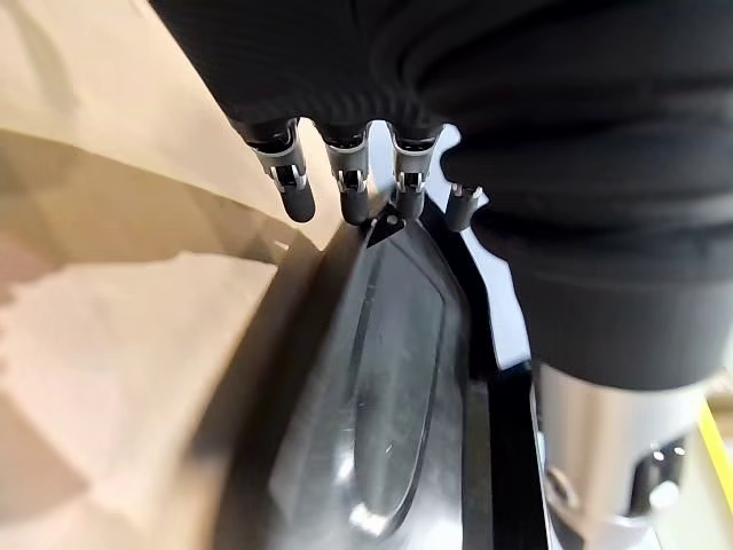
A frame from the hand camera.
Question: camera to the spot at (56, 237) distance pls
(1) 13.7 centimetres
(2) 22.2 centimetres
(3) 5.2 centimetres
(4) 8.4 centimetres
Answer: 4

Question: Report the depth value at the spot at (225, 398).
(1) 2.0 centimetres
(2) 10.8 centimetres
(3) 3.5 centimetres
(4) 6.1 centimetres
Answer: 2

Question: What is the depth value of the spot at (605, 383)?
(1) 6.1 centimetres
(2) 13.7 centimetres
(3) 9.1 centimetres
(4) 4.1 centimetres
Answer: 1

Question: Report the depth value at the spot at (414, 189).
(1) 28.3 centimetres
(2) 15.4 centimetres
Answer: 2

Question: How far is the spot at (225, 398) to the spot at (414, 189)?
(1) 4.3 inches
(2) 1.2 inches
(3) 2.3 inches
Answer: 1

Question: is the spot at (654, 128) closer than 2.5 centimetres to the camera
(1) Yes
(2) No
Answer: 2

